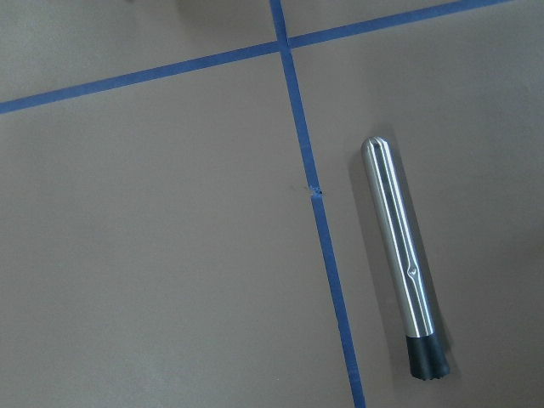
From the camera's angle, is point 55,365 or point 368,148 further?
point 55,365

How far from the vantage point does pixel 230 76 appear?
0.356m

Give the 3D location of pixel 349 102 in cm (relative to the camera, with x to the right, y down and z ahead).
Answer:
(6.9, -9.3, 35.4)

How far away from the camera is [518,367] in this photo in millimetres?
351

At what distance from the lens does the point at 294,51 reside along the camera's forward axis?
1.164 ft

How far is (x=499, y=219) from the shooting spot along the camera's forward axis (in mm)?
351

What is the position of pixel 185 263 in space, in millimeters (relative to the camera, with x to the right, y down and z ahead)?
(-79, 52, 358)

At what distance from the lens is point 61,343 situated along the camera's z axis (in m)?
0.362

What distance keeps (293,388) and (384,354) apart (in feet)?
0.287

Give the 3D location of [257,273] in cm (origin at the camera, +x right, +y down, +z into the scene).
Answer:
(-1.3, 6.0, 35.7)

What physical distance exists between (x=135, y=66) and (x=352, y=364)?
332mm

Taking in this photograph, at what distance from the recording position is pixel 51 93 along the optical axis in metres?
0.361

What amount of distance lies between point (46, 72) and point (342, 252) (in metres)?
0.315

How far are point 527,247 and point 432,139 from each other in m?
0.128

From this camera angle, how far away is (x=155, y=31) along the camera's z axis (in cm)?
35.8

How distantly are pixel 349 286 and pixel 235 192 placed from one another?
0.434 ft

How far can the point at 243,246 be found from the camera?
1.171 feet

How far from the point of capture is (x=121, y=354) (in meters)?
0.360

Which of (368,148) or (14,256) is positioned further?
(14,256)

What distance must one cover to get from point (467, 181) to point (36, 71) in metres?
0.403
